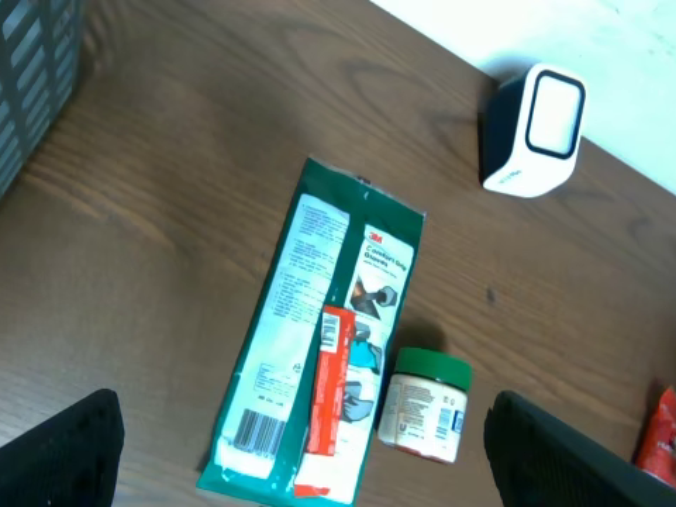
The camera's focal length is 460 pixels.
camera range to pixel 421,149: 0.510 meters
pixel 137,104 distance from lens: 0.384 meters
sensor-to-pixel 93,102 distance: 0.368 meters
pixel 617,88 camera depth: 0.553 meters
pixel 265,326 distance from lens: 0.385 meters
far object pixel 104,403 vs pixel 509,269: pixel 509,269
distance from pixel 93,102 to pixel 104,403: 0.360 meters
